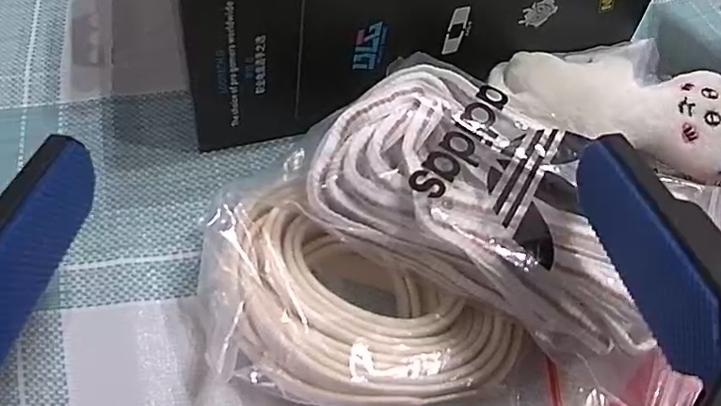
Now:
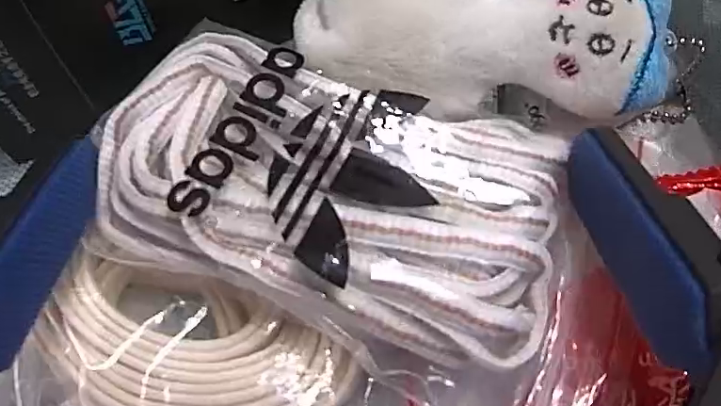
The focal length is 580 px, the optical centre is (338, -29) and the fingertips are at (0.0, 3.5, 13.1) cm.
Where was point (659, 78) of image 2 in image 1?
out of view
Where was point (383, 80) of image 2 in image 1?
[567, 125]
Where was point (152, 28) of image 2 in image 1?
[377, 59]
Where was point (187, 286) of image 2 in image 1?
[372, 275]
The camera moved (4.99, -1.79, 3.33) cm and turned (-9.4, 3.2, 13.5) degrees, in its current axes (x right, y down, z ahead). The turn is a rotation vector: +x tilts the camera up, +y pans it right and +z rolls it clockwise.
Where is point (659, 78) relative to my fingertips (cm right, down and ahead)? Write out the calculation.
Same point in image 1: out of view, so can't triangulate
Estimated depth ≈ 11.4 cm
Right of the camera ≈ 7.2 cm
Down from the camera ≈ 2.4 cm
From the fingertips = (right, down, depth) − fingertips = (7.2, 2.4, 11.4) − (0.0, 3.5, 13.1) = (7.2, -1.1, -1.7) cm
If I closed now, would that point be between the fingertips? no
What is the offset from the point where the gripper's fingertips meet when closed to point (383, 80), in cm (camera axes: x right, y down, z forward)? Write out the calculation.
Same point in image 1: (567, 125)
Lens distortion: too large to triangulate
Estimated depth ≈ 12.2 cm
Right of the camera = (x − centre x) × depth ÷ focal length = (383 − 338) × 12.2 ÷ 580 = 0.9 cm
Down from the camera = (y − centre y) × depth ÷ focal length = (80 − (-29)) × 12.2 ÷ 580 = 2.3 cm
From the fingertips = (right, down, depth) − fingertips = (0.9, 2.3, 12.2) − (0.0, 3.5, 13.1) = (0.9, -1.2, -0.9) cm
If I closed now, would that point be between the fingertips? maybe
